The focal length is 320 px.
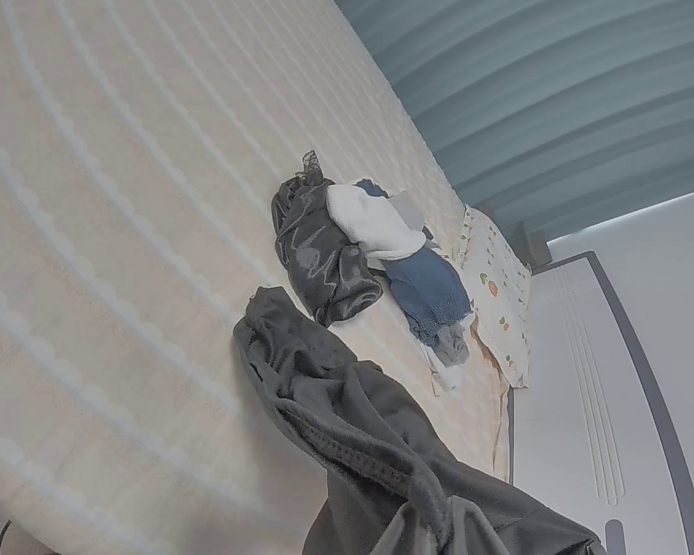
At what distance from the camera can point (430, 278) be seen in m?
0.54

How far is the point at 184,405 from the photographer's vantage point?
0.28 m

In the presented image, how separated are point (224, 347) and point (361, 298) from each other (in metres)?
0.19

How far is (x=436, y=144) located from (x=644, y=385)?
141.8 cm

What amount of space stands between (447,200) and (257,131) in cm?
81.9

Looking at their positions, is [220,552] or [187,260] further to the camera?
[187,260]

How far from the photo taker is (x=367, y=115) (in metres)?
0.88

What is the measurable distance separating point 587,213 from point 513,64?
0.85 m

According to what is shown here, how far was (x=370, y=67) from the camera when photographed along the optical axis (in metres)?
1.10

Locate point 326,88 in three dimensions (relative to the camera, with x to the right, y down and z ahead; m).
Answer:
(-0.068, -0.456, 0.753)

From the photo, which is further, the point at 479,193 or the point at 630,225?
the point at 479,193

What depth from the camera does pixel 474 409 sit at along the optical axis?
0.68 m

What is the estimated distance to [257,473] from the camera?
11.43 inches

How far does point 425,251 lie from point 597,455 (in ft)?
2.08

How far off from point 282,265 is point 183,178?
16.5 centimetres

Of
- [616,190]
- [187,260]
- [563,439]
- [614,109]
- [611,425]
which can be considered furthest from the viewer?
[616,190]

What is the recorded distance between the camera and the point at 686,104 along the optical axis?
0.89m

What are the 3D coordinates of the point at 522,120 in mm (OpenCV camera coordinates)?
(781, -794, 1325)

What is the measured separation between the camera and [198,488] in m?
0.25

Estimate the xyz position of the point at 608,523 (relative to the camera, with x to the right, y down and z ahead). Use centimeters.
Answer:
(50.9, 49.4, 37.3)

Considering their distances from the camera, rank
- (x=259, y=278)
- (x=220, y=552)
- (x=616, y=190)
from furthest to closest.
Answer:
(x=616, y=190), (x=259, y=278), (x=220, y=552)

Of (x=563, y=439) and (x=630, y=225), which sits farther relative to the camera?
(x=630, y=225)

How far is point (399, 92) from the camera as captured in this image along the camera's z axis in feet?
4.91
